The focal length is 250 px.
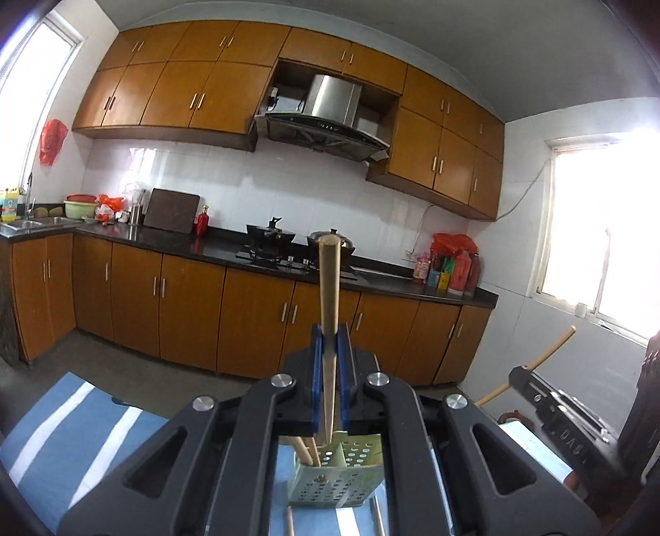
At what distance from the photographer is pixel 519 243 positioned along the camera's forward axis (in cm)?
157.4

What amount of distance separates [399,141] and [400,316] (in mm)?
1181

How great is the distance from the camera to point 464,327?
5.562 ft

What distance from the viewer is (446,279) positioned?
76.91 inches

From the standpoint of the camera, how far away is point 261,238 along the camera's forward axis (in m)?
1.48

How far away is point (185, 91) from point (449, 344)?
8.505 ft

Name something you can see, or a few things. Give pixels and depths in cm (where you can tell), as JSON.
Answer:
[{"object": "range hood", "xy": [326, 127], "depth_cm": 135.5}, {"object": "wooden chopstick", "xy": [330, 289], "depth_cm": 9.8}, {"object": "kitchen counter", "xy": [213, 248]}, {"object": "pale green perforated utensil holder", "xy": [335, 482], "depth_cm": 24.6}]

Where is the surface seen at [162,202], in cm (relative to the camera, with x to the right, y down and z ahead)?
(-125.1, -50.0, 155.7)

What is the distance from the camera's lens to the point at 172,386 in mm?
1153

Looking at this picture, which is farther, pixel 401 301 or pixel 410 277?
pixel 410 277

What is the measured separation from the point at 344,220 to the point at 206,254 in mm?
1090

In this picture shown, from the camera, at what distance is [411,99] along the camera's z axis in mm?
1492

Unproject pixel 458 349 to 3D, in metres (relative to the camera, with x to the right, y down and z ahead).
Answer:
(1.003, 0.629, 1.727)

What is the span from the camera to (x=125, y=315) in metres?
1.17

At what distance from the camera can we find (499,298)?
1.70 m

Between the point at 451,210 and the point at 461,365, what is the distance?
1375mm

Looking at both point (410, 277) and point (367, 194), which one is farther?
point (410, 277)

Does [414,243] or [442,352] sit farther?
[414,243]
